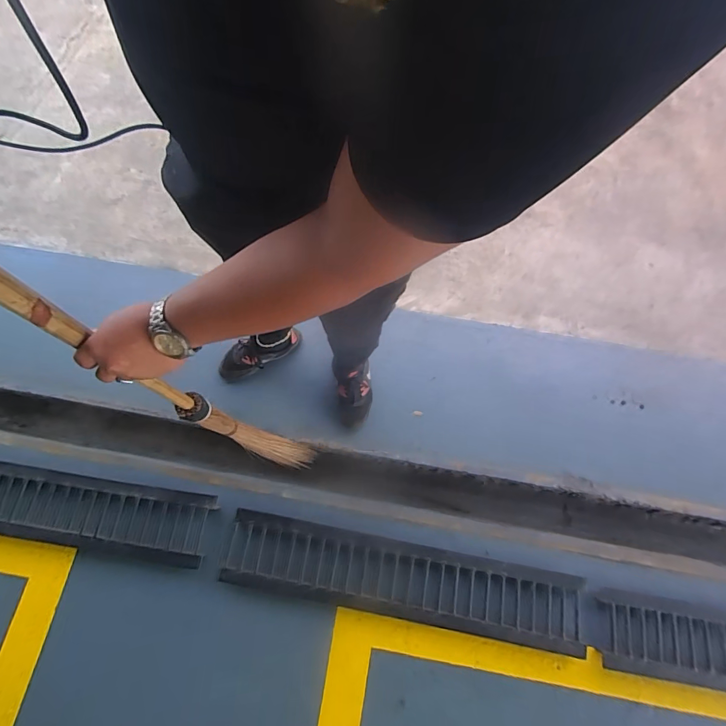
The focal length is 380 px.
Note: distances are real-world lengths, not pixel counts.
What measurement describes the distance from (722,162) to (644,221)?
63.1 cm

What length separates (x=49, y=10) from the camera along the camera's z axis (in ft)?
5.59

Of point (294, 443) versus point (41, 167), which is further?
point (41, 167)

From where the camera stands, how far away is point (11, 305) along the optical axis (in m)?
0.33

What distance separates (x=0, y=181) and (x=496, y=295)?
1860mm

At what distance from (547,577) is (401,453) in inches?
19.99

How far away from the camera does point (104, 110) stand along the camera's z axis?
1609 millimetres

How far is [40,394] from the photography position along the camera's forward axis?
122.1 cm

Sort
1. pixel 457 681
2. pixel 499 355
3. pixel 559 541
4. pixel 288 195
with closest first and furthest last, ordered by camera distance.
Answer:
pixel 288 195 < pixel 457 681 < pixel 559 541 < pixel 499 355

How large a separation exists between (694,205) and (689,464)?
1.01 meters

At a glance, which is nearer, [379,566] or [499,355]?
[379,566]

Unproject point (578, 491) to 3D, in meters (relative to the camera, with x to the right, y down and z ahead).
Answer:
(0.647, 0.385, 1.154)

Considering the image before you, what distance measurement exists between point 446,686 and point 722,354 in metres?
1.35

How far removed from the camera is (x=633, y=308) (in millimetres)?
1343

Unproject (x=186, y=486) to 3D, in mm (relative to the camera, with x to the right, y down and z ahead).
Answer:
(-516, 361, 1124)

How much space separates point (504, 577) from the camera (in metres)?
1.05

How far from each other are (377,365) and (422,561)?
582 mm

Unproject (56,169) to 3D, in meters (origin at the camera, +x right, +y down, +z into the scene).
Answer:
(-1.144, -0.724, 1.435)

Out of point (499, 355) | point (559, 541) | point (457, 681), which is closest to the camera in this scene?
point (457, 681)

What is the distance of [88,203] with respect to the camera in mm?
1395

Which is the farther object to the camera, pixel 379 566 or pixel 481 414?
pixel 481 414

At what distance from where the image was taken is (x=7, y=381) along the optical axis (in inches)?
47.51

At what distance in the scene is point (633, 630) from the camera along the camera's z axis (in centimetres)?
101.4
